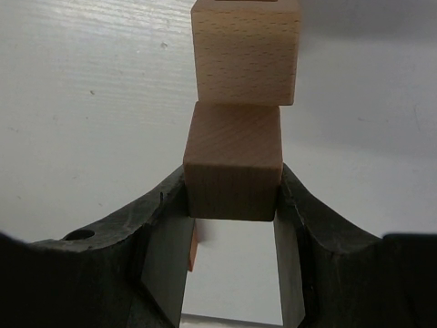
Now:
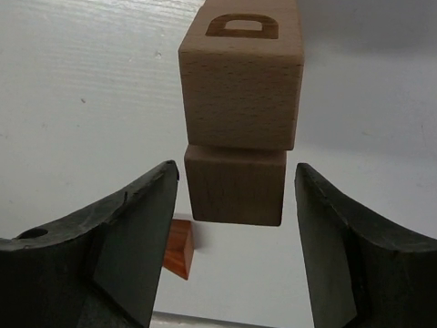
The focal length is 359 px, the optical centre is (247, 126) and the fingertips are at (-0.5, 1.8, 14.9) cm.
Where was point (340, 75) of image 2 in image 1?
[335, 62]
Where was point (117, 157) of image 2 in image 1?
[124, 148]
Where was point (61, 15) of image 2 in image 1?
[73, 9]
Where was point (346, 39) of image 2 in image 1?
[340, 27]
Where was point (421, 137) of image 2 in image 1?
[415, 129]
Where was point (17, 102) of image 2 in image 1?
[29, 95]
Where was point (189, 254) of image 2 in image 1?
[194, 247]
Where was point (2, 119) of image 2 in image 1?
[14, 113]
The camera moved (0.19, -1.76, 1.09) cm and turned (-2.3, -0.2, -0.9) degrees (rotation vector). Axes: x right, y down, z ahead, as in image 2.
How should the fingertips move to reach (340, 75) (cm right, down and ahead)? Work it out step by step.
Match in image 1: (335, 62)
Lens distortion: small
Corrected for the turn = (335, 62) rotated by (2.3, 0.2, 0.9) degrees = (338, 48)
Disparity in y = 48 - 75 = -27 px
Pixels from centre = 48 - 126 = -78 px
Depth = (focal length * move down - pixels from centre * move ahead) / disparity = (359 * (-1.76) - (-78) * 1.09) / (-27) = (-631.84 - (-85.02)) / (-27) = -546.82 / (-27) = 20.3 cm
Right of the camera = (x - centre x) * depth / focal length = (340 - 247) * 20.3 / 359 = 5.3 cm
Down from the camera = (y - centre y) * depth / focal length = (75 - 126) * 20.3 / 359 = -2.9 cm
Offset = (right, down, depth) - fingertips = (5.3, -2.9, 20.3) - (-0.5, 1.8, 14.9) = (5.8, -4.7, 5.4) cm
Is that point where the fingertips would close? no
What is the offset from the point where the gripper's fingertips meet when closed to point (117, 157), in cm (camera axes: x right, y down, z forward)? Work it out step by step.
Match in image 1: (124, 148)
Lens distortion: small
Corrected for the turn = (124, 148) rotated by (2.3, 0.2, 0.9) degrees = (125, 132)
Disparity in y = 132 - 157 = -25 px
Pixels from centre = 132 - 126 = 6 px
Depth = (focal length * move down - pixels from centre * move ahead) / disparity = (359 * (-1.76) - 6 * 1.09) / (-25) = (-631.84 - 6.54) / (-25) = -638.38 / (-25) = 25.5 cm
Right of the camera = (x - centre x) * depth / focal length = (117 - 247) * 25.5 / 359 = -9.2 cm
Down from the camera = (y - centre y) * depth / focal length = (157 - 126) * 25.5 / 359 = 2.2 cm
Offset = (right, down, depth) - fingertips = (-9.2, 2.2, 25.5) - (-0.5, 1.8, 14.9) = (-8.7, 0.4, 10.6) cm
Is that point where the fingertips would close? no
